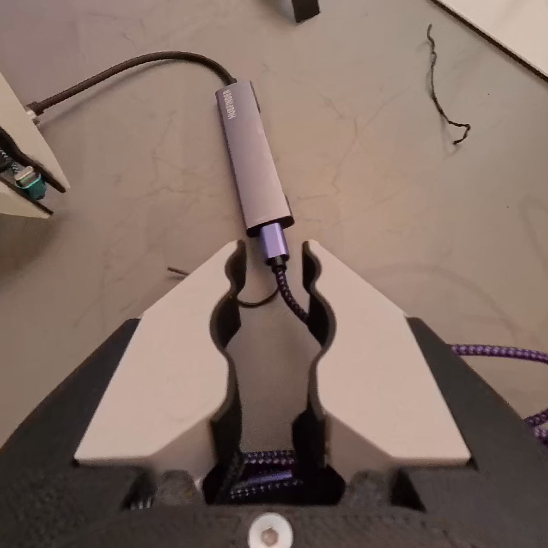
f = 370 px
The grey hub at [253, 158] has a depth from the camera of 187 mm.
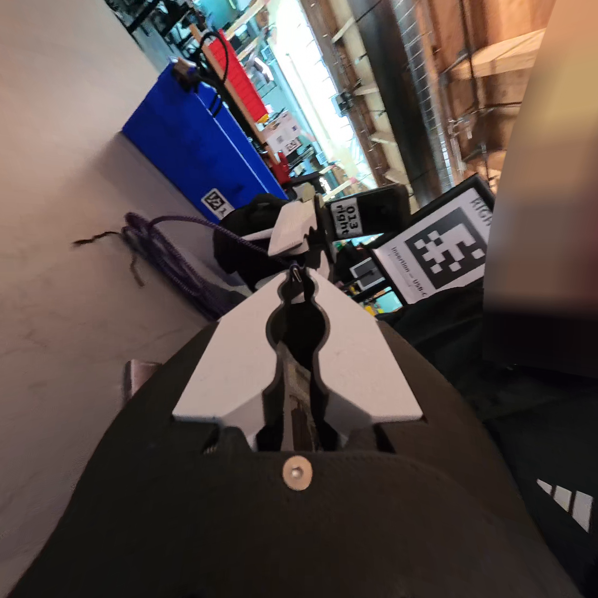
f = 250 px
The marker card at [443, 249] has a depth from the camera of 634 mm.
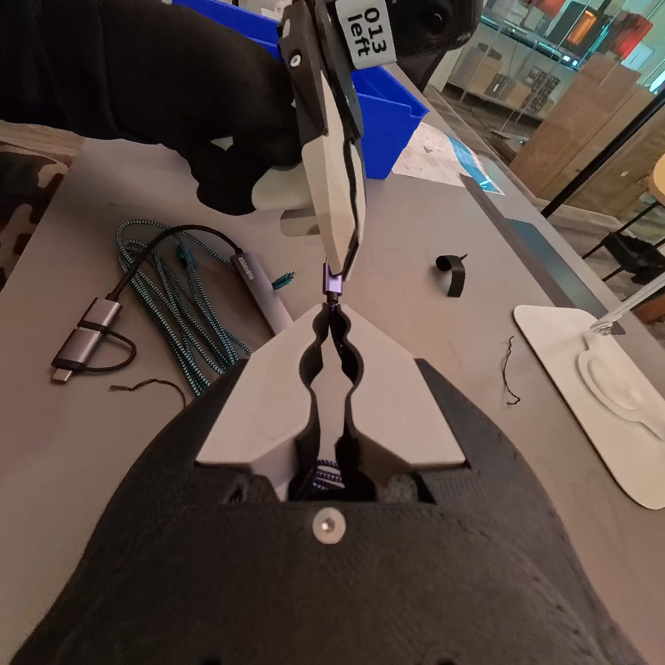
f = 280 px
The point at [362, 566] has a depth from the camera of 45 mm.
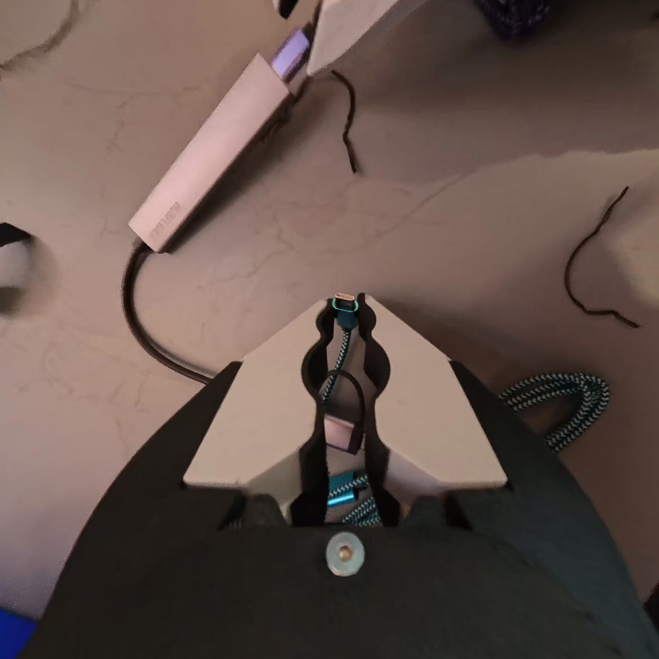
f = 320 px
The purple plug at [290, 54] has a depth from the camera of 135 mm.
